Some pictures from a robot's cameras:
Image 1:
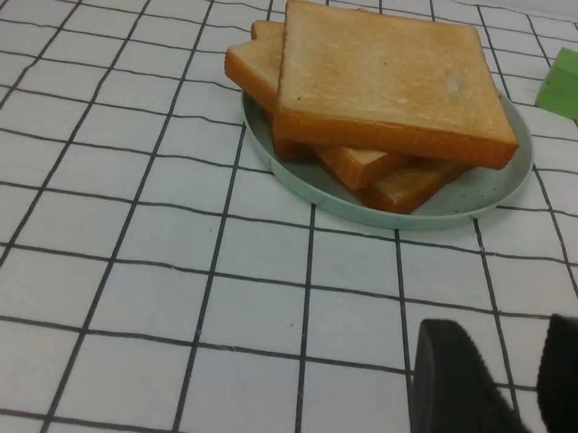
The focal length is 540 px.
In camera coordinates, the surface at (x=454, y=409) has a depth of 8.6 centimetres.
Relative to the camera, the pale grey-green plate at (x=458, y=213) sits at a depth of 30.0 centimetres.
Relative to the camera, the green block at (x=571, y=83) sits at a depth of 39.3 centimetres.
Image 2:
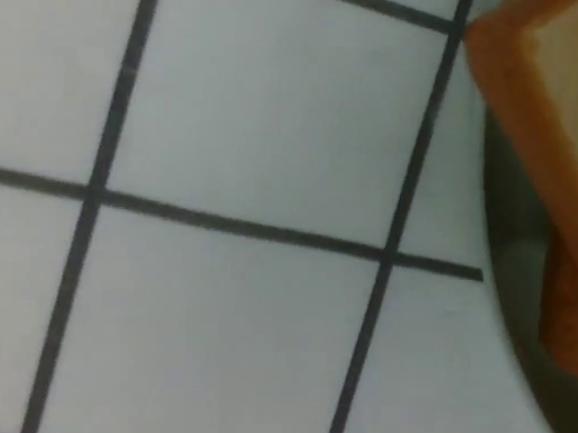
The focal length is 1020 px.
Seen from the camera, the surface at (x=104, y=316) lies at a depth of 16.7 centimetres.
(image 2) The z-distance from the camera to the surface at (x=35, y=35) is 15.5 centimetres.
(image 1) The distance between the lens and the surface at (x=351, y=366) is 24.3 centimetres.
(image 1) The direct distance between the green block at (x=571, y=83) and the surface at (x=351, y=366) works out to 28.2 centimetres.
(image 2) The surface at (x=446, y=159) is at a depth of 17.5 centimetres.
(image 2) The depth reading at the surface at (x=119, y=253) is 16.5 centimetres.
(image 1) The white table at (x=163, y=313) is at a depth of 24.7 centimetres.
